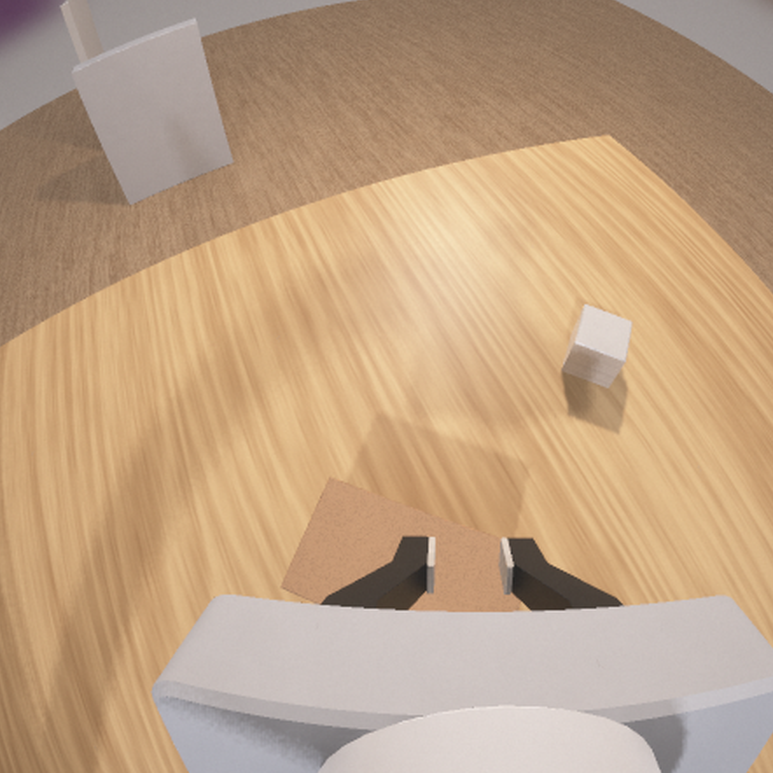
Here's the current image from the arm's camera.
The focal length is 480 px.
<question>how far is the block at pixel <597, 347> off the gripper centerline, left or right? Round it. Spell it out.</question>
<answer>Four inches right</answer>
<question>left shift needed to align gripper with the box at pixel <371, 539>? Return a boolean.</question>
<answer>True</answer>
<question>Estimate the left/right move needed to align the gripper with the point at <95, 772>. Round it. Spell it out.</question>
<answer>Ten inches left</answer>
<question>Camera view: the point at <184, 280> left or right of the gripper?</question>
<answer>Left</answer>
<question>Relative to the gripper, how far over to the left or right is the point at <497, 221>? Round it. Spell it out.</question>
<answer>Two inches right</answer>
